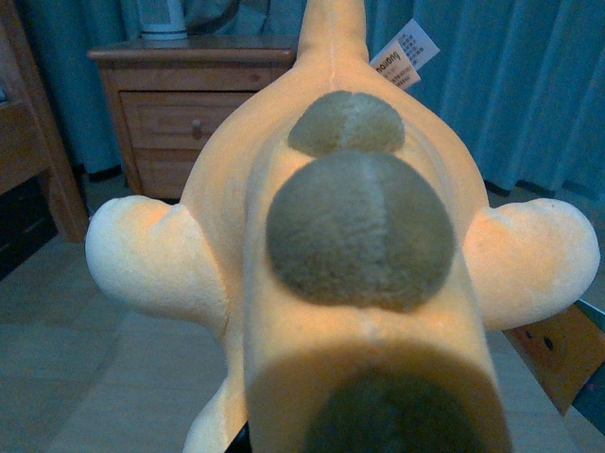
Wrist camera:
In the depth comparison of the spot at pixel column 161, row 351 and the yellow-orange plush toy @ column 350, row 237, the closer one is the yellow-orange plush toy @ column 350, row 237.
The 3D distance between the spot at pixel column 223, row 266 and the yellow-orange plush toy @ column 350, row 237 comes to 70 millimeters.
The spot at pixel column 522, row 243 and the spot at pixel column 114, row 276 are 128 millimeters apart.
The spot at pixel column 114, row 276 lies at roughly 117 millimeters from the camera.
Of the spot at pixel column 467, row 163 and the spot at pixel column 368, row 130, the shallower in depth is the spot at pixel column 368, row 130.
